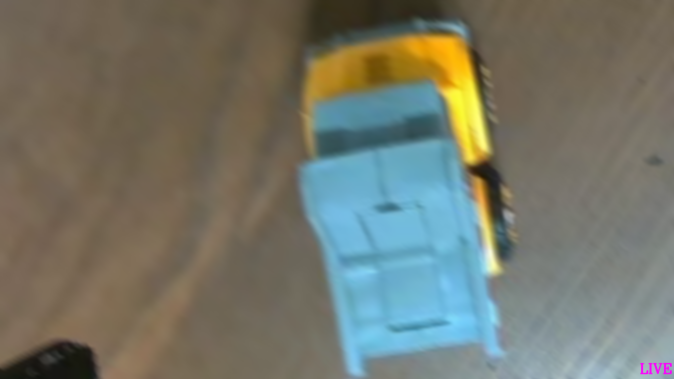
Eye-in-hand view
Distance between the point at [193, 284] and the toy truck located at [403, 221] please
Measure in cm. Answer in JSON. {"result_cm": 12.5}
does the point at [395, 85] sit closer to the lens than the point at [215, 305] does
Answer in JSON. {"result": true}
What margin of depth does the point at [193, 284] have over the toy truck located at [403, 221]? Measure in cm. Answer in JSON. {"result_cm": 9.6}
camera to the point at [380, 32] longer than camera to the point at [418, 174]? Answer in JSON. {"result": true}
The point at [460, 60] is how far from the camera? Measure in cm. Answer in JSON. {"result_cm": 21.4}
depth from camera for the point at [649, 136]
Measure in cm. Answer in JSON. {"result_cm": 23.6}
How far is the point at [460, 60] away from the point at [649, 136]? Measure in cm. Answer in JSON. {"result_cm": 8.0}
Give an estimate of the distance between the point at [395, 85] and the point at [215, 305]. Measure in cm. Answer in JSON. {"result_cm": 13.4}
